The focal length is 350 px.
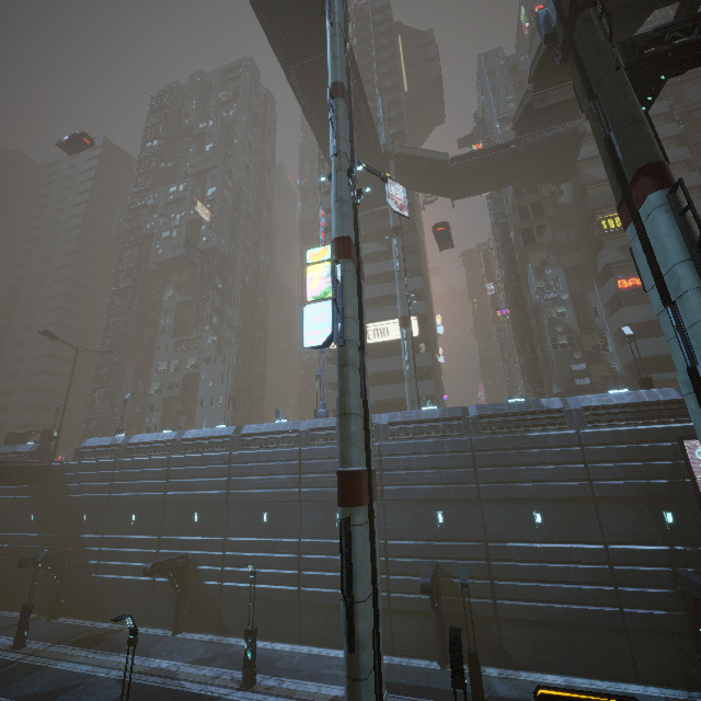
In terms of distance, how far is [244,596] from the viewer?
23812 millimetres

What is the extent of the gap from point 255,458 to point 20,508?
25.7 m

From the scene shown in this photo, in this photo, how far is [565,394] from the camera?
3241 cm

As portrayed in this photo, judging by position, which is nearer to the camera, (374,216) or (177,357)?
(374,216)

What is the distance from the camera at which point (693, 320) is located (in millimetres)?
10000

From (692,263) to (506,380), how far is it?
154 ft

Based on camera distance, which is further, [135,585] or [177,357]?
[177,357]

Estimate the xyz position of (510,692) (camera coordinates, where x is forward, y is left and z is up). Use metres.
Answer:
(16.56, -7.58, -16.17)

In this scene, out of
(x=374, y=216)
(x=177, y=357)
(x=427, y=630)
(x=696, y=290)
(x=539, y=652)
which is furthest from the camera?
(x=177, y=357)

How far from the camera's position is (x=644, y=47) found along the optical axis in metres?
14.3

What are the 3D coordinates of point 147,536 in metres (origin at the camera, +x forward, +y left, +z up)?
(27.70, 16.06, -14.67)

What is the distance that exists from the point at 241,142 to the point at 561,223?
2098 inches

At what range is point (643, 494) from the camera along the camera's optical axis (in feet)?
61.4

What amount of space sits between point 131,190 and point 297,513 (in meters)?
65.7

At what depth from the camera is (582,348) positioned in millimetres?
31781

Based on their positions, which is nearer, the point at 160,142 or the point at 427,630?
the point at 427,630

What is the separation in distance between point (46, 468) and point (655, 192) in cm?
4644

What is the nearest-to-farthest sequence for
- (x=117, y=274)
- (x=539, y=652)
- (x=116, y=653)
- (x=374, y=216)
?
(x=539, y=652)
(x=116, y=653)
(x=374, y=216)
(x=117, y=274)

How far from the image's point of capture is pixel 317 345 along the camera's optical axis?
13938 millimetres

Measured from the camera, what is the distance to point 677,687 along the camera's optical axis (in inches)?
649

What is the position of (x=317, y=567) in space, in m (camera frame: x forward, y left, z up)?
(22.88, 2.18, -14.19)

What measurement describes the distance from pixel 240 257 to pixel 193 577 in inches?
1687

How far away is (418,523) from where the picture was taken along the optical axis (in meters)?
22.0
